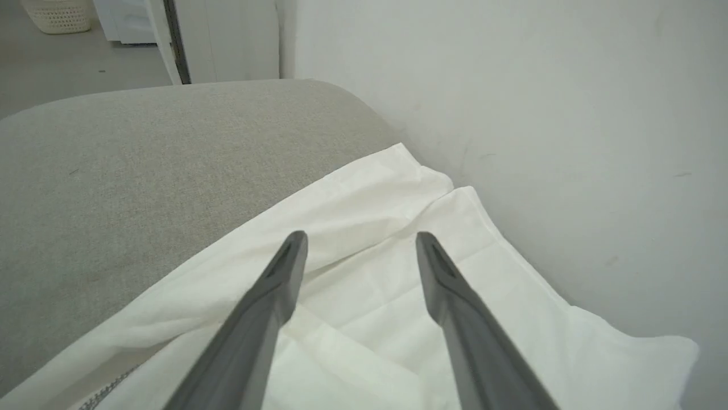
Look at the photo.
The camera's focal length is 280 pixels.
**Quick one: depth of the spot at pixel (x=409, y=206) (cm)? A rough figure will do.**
30 cm.

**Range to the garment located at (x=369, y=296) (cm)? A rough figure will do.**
21 cm.

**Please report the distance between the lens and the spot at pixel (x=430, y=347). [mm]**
201 mm.

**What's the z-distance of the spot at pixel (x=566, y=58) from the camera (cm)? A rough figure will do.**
32 cm.

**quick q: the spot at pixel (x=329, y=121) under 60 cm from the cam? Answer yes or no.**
Yes.

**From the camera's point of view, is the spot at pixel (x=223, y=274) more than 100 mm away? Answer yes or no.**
Yes.

